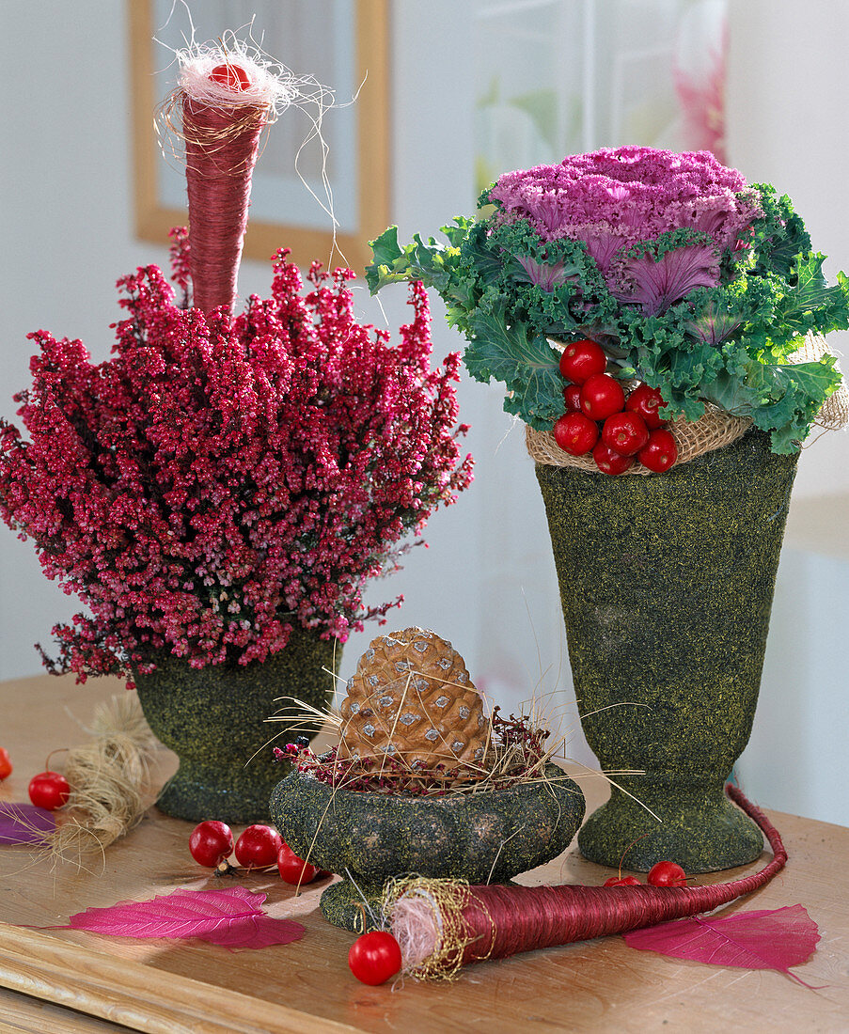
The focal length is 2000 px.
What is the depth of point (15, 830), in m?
1.160
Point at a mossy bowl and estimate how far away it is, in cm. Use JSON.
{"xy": [423, 837], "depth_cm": 96.8}
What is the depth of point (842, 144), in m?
1.378
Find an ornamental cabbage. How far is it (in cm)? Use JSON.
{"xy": [635, 288], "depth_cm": 102.9}
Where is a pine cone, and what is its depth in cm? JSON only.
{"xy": [413, 704], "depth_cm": 100.6}
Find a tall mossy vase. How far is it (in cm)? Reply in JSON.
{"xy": [670, 641], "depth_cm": 107.7}
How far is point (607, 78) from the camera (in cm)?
152.0
